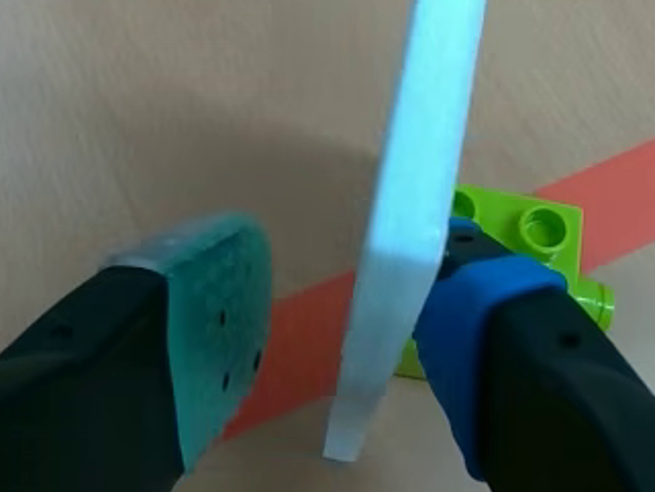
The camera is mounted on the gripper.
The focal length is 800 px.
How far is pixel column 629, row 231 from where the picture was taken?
0.160 m
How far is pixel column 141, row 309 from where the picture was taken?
0.097 m
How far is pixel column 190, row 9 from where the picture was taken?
0.185 m
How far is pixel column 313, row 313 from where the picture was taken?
0.156 m
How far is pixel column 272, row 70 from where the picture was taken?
0.178 m
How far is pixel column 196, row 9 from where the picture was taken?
0.185 m
